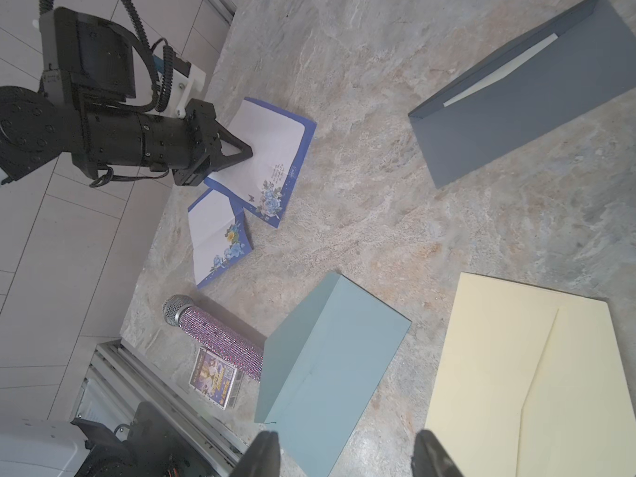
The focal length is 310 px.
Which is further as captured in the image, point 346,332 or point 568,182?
point 346,332

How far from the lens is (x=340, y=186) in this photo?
46.2cm

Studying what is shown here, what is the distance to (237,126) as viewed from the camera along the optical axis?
624 millimetres

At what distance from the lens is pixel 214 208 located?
592mm

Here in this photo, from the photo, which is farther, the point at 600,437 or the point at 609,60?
the point at 609,60

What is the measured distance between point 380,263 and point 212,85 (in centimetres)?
54.4

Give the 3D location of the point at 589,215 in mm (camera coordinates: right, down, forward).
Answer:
(265, -20, 289)

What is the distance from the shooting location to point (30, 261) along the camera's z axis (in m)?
0.59

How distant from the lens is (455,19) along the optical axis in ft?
1.41

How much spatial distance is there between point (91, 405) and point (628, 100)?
36.64 inches

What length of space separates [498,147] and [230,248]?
415 millimetres

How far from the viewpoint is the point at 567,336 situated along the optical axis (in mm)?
272

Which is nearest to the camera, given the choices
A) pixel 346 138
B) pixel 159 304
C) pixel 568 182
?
pixel 568 182

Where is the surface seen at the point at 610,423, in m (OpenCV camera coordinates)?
(0.251, 0.148, 0.239)

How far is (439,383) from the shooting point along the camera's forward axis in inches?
12.62

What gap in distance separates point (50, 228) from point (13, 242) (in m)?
0.05

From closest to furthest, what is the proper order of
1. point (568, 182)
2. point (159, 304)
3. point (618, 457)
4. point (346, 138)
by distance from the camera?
1. point (618, 457)
2. point (568, 182)
3. point (346, 138)
4. point (159, 304)

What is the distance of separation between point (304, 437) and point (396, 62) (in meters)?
0.49

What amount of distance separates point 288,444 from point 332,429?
6.9 centimetres

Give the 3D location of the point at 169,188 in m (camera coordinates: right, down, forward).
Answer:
(-0.325, -0.098, 0.732)

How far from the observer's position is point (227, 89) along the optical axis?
0.67 metres

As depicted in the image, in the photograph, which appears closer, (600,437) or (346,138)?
(600,437)

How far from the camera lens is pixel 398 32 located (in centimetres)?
47.5
